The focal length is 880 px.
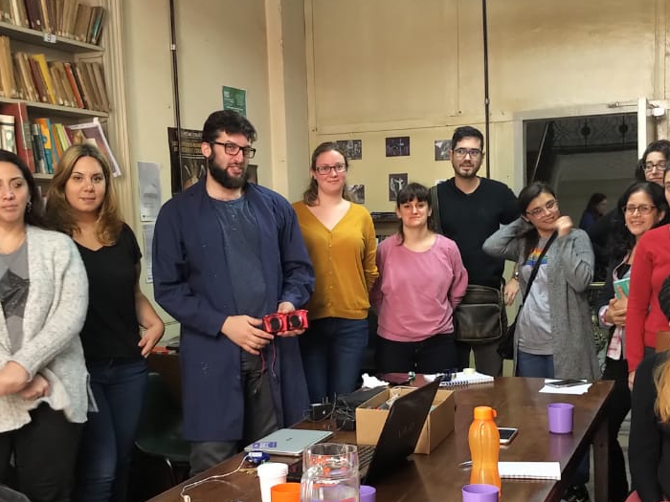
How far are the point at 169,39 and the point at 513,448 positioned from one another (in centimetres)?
342

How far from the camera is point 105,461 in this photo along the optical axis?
296cm

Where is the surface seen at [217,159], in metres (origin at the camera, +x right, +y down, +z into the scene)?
(-0.40, -0.31, 3.04)

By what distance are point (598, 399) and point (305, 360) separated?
1361 millimetres

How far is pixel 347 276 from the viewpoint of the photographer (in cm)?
371

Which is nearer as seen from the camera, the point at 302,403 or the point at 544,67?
the point at 302,403

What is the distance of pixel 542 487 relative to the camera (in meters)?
1.94

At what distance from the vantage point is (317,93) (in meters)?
6.38

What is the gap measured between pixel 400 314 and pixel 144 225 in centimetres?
156

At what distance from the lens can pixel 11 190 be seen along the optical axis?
2611 mm

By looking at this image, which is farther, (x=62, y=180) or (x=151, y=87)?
(x=151, y=87)

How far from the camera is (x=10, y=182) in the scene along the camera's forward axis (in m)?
2.61

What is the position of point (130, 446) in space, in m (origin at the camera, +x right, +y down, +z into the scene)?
(-0.73, 0.70, 3.11)

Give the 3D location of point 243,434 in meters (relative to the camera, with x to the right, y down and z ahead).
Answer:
(-0.32, 0.64, 3.05)

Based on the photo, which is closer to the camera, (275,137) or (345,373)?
(345,373)

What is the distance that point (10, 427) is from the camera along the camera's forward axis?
8.25 ft

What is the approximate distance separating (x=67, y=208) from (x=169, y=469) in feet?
3.96

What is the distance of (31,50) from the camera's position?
423 cm

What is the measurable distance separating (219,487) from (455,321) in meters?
2.12

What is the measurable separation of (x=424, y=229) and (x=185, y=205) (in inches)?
50.1

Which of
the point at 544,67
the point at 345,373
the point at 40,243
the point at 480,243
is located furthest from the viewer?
the point at 544,67

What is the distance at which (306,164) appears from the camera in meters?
6.27

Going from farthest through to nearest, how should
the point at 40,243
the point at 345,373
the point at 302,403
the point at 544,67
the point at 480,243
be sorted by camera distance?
the point at 544,67, the point at 480,243, the point at 345,373, the point at 302,403, the point at 40,243
